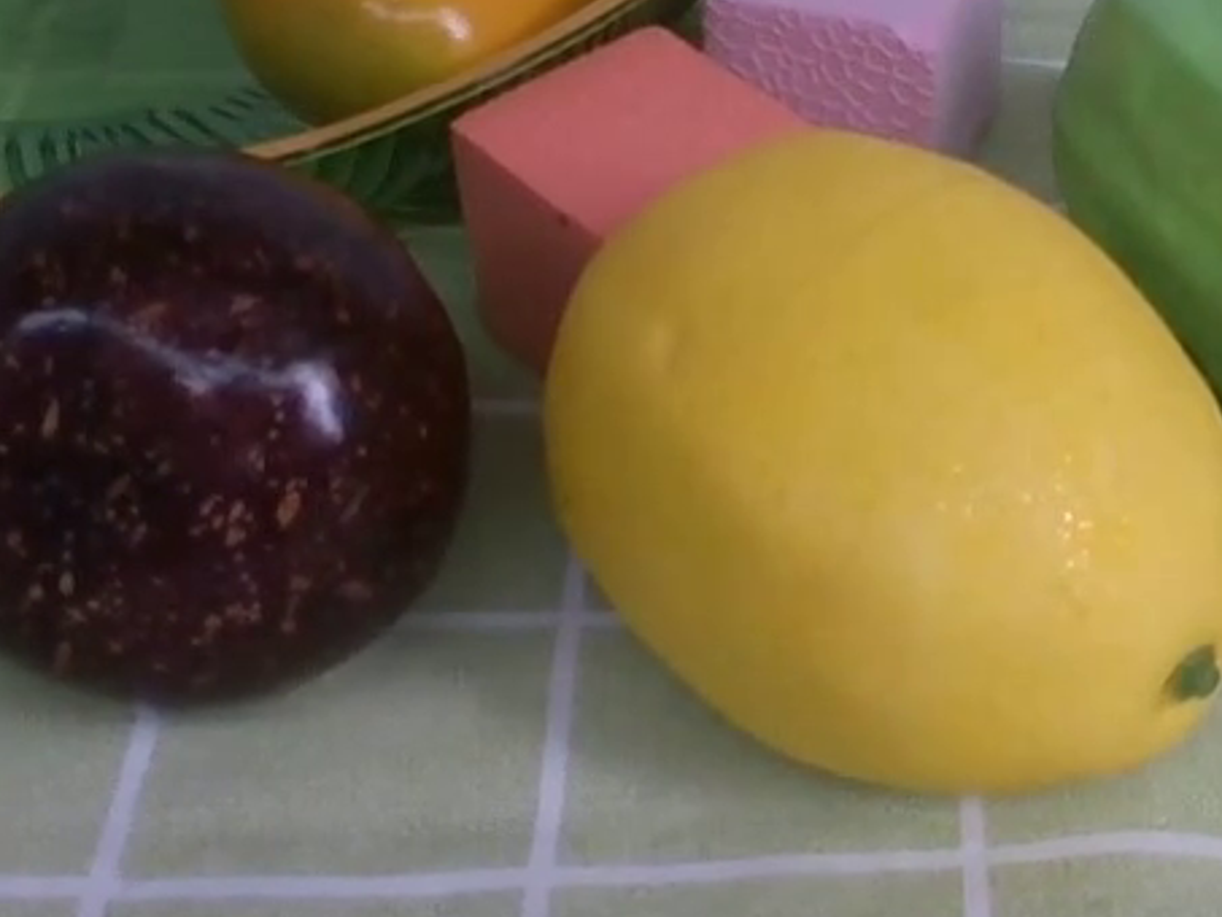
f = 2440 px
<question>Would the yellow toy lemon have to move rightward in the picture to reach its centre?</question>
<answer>no</answer>
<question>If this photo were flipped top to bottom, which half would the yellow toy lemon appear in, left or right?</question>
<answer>right</answer>
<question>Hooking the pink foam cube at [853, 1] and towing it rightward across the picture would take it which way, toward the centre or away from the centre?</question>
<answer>away from the centre</answer>
